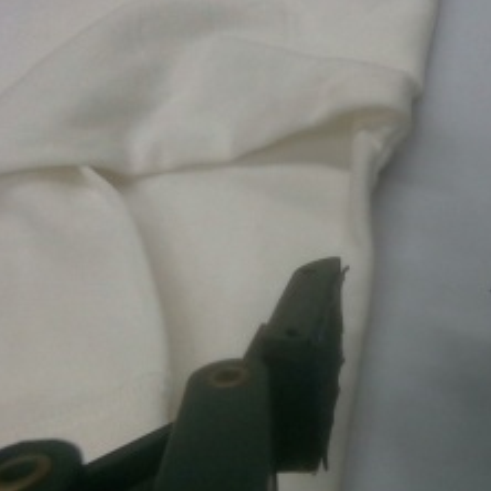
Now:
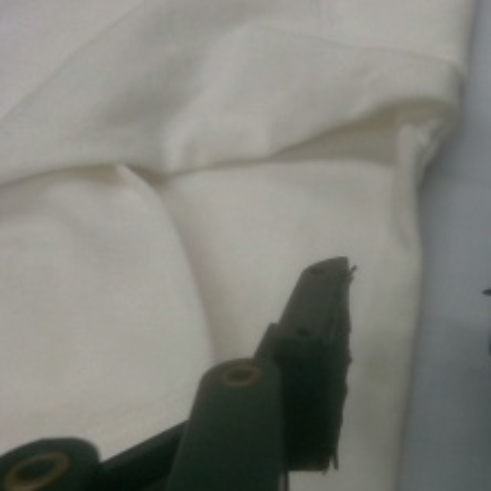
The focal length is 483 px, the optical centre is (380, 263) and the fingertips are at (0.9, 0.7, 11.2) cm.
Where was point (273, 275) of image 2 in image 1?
[230, 275]
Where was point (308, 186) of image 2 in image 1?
[268, 190]
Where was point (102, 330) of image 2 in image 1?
[61, 326]
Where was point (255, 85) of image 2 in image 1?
[220, 91]
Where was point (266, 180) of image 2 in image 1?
[228, 183]
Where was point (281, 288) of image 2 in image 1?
[237, 288]
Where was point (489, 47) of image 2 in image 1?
[443, 58]
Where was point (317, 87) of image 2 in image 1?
[279, 94]
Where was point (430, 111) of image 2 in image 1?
[384, 118]
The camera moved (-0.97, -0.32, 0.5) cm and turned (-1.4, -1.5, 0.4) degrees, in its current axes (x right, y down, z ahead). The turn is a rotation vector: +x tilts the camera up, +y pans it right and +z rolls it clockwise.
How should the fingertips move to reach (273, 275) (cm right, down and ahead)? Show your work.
In image 1: (230, 275)
Lens distortion: small
Without the rotation = (230, 275) rotated by (1.4, 1.5, -0.4) degrees = (244, 264)
Parallax in x = 244 − 273 = -29 px
Pixels from centre = 244 − 380 = -136 px
Depth = (focal length × move right − pixels from centre × move ahead) ÷ parallax = (483 × (-0.97) − (-136) × 0.5) ÷ (-29) = (-468.51 − (-68)) ÷ (-29) = -400.51 ÷ (-29) = 13.8 cm
Right of the camera = (x − centre x) × depth ÷ focal length = (273 − 380) × 13.8 ÷ 483 = -3.1 cm
Down from the camera = (y − centre y) × depth ÷ focal length = (275 − 263) × 13.8 ÷ 483 = 0.3 cm
From the fingertips = (right, down, depth) − fingertips = (-3.1, 0.3, 13.8) − (0.9, 0.7, 11.2) = (-4.0, -0.4, 2.6) cm
Between the fingers? no
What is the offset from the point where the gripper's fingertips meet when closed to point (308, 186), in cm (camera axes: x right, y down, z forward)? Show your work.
In image 1: (268, 190)
Lens distortion: small
Without the rotation = (268, 190) rotated by (1.4, 1.5, -0.4) degrees = (280, 179)
Parallax in x = 280 − 308 = -28 px
Pixels from centre = 280 − 380 = -100 px
Depth = (focal length × move right − pixels from centre × move ahead) ÷ parallax = (483 × (-0.97) − (-100) × 0.5) ÷ (-28) = (-468.51 − (-50)) ÷ (-28) = -418.51 ÷ (-28) = 14.9 cm
Right of the camera = (x − centre x) × depth ÷ focal length = (308 − 380) × 14.9 ÷ 483 = -2.2 cm
Down from the camera = (y − centre y) × depth ÷ focal length = (186 − 263) × 14.9 ÷ 483 = -2.4 cm
From the fingertips = (right, down, depth) − fingertips = (-2.2, -2.4, 14.9) − (0.9, 0.7, 11.2) = (-3.1, -3.1, 3.7) cm
Between the fingers? no
